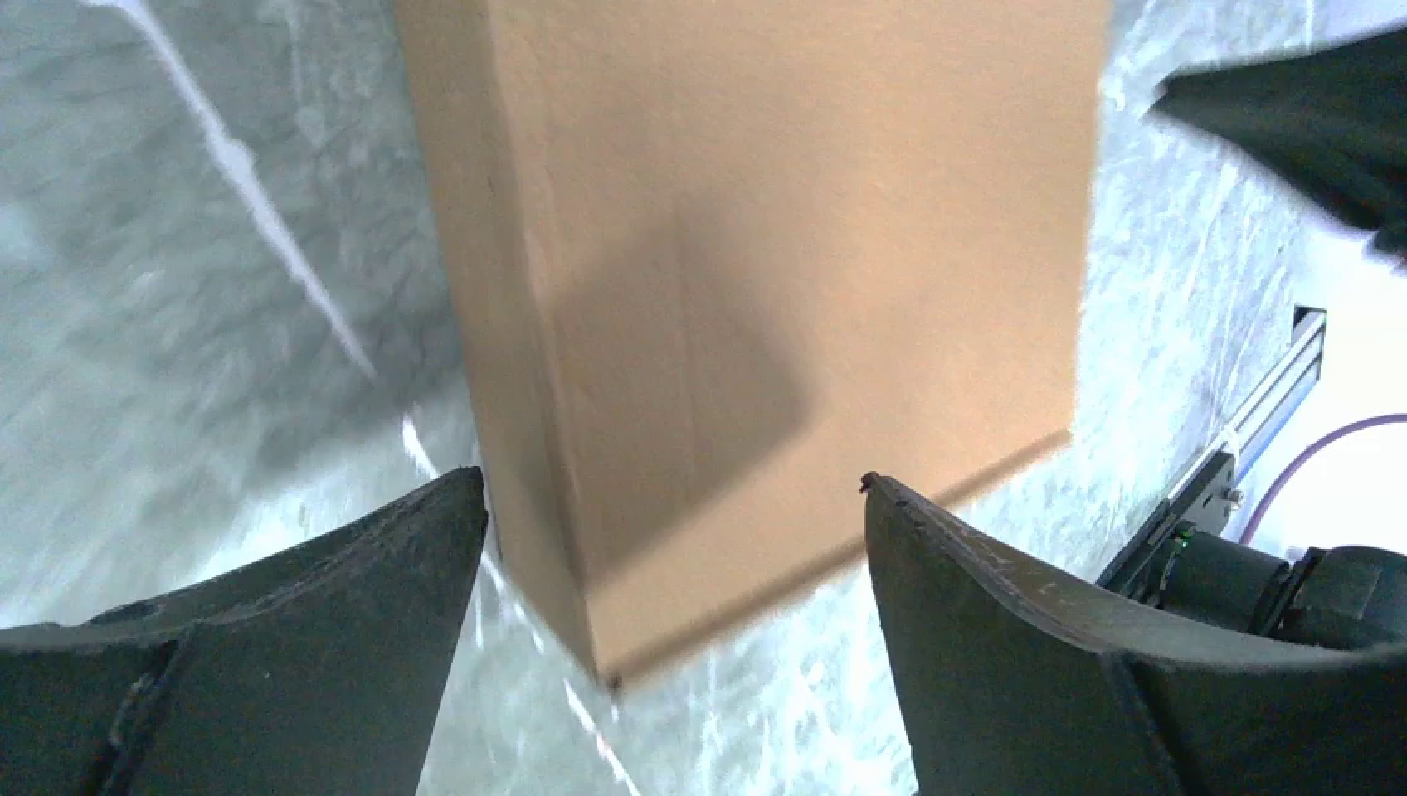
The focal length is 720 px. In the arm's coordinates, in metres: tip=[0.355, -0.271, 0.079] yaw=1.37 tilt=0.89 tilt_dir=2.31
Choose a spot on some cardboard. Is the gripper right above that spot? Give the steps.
Cardboard: pixel (759, 189)
Going straight down, the gripper lands at: (672, 486)
Error right in the image: about 0.014 m
Error up in the image: about 0.060 m
Image right, in the arm's axes = (cos(yaw), sin(yaw)) = (cos(1.37), sin(1.37)) = (0.199, 0.980)
Image up, in the arm's axes = (-sin(yaw), cos(yaw)) = (-0.980, 0.199)
Move = error right * image right + error up * image up = 0.014 * (0.199, 0.980) + 0.060 * (-0.980, 0.199) = (-0.056, 0.026) m
New position = tip + move = (0.355, -0.271) + (-0.056, 0.026) = (0.299, -0.245) m
Distance to move = sqrt((-0.056)^2 + 0.026^2) = 0.062 m
Lined up (within 0.02 m)? 0.062 >= 0.02, so no
